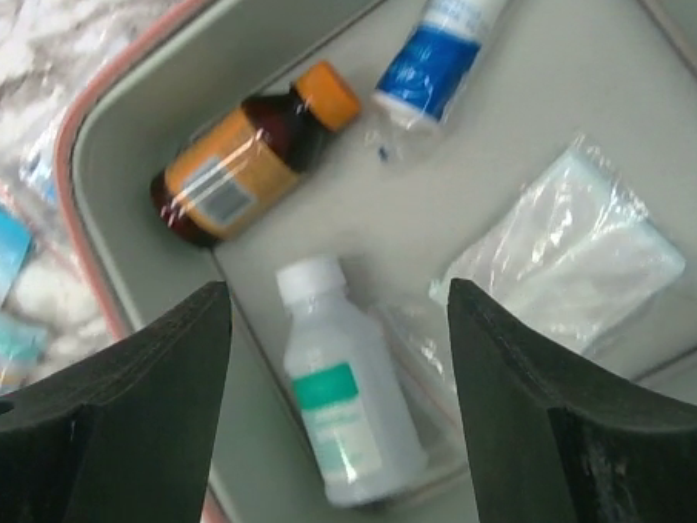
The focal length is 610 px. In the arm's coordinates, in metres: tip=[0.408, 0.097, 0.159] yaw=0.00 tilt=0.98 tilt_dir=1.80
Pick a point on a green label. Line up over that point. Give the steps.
Green label: at (330, 388)
Going straight down, the gripper lands at: (440, 279)
Gap right in the picture ~ -0.038 m
Gap up in the picture ~ -0.043 m
Picture right, in the arm's axes = (cos(yaw), sin(yaw)) = (cos(0.00), sin(0.00)) = (1.000, 0.000)
Picture up, in the arm's axes = (-sin(yaw), cos(yaw)) = (0.000, 1.000)
Move = gap right * picture right + gap up * picture up = -0.038 * (1.000, 0.000) + (-0.043) * (0.000, 1.000) = (-0.038, -0.043) m
Goal = tip + move = (0.408, 0.097) + (-0.038, -0.043) = (0.370, 0.054) m
Distance to move = sqrt((-0.038)**2 + (-0.043)**2) = 0.057 m
Already lined up (within 0.02 m)? 0.057 >= 0.02, so no
